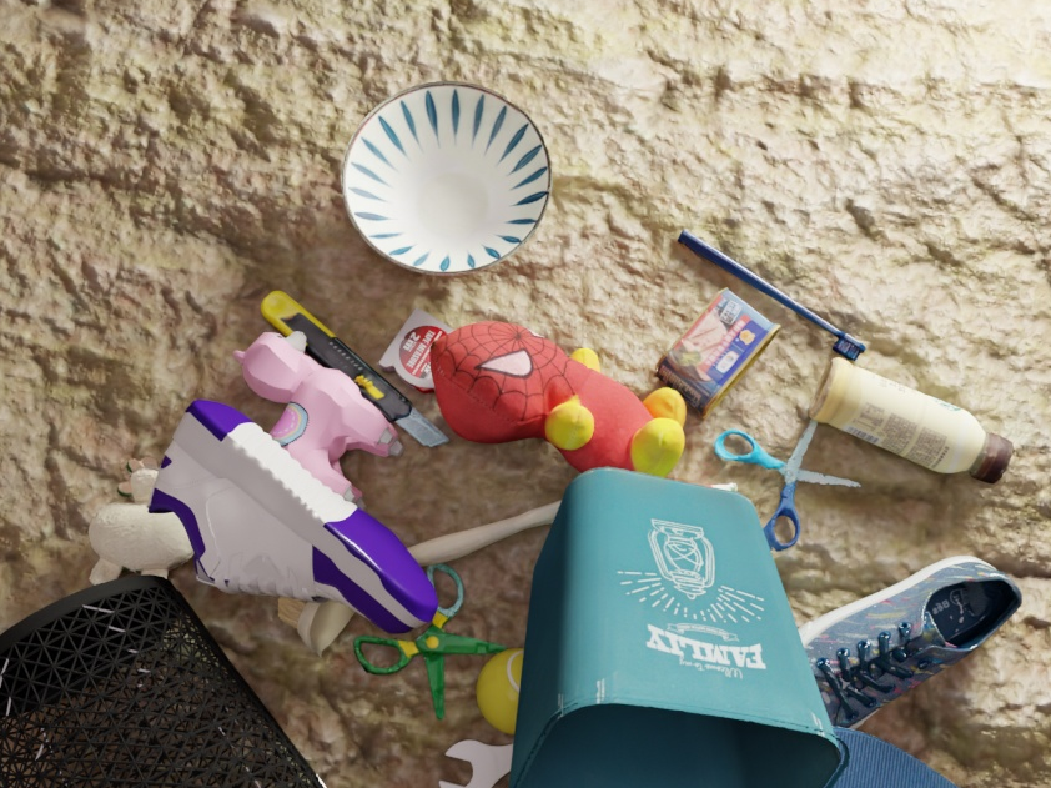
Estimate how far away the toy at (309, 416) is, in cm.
94.2
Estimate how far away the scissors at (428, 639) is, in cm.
92.7
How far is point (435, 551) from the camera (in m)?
0.885
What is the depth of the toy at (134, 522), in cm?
92.5
